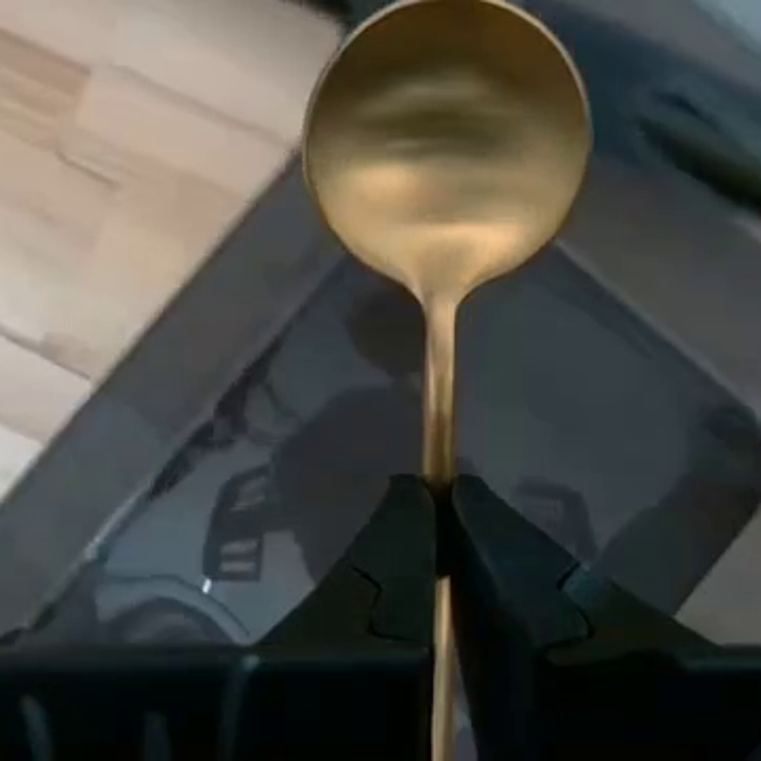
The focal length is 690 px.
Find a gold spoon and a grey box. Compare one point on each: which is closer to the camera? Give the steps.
Gold spoon: pixel (444, 149), depth: about 11.0 cm
Grey box: pixel (641, 466), depth: about 17.2 cm
Compare the depths: 11.0 < 17.2
Closer: gold spoon
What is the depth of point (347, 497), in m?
0.173
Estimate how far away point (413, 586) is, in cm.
6.9
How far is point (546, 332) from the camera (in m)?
0.173
